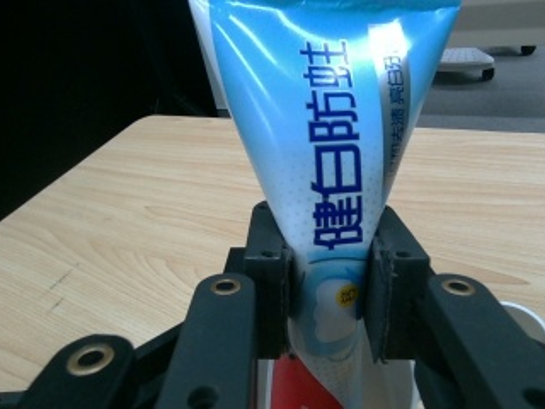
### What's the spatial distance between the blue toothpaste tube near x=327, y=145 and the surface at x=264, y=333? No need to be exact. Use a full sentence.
In the real scene, the blue toothpaste tube near x=327, y=145 and the surface at x=264, y=333 are separated by 42 mm, point to point.

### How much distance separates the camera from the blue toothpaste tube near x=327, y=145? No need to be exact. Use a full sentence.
Seen from the camera, the blue toothpaste tube near x=327, y=145 lies at a depth of 74 mm.

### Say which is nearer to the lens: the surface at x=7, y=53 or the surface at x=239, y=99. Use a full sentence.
Of the surface at x=7, y=53 and the surface at x=239, y=99, the camera is closer to the surface at x=239, y=99.

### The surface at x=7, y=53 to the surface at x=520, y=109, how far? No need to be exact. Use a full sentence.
A string stretched from the surface at x=7, y=53 to the surface at x=520, y=109 would measure 1823 mm.

